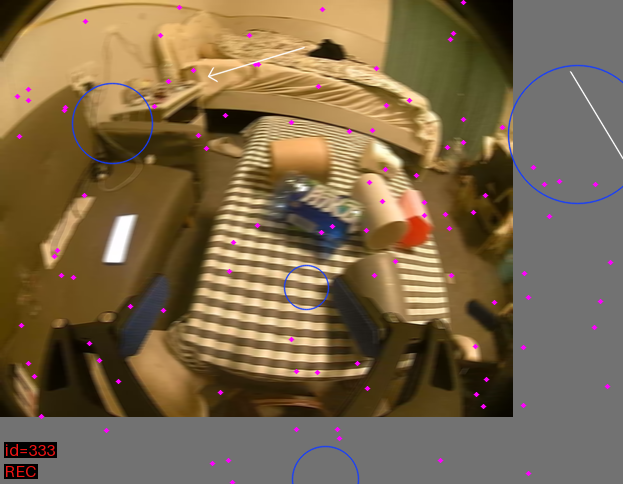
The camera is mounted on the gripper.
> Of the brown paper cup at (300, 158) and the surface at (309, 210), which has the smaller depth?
Should be the surface at (309, 210).
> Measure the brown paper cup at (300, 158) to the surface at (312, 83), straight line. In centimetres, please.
Estimated: 108.6 cm.
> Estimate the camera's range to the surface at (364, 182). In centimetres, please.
Close to 25.6 cm.
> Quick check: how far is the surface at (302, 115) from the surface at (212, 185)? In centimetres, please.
About 74.4 cm.
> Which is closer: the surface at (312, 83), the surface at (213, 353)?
It's the surface at (213, 353).
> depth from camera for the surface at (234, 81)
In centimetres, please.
Depth: 106.7 cm.
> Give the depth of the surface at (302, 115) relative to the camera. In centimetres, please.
I'd estimate 114.2 cm.
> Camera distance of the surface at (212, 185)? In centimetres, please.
Around 107.7 cm.
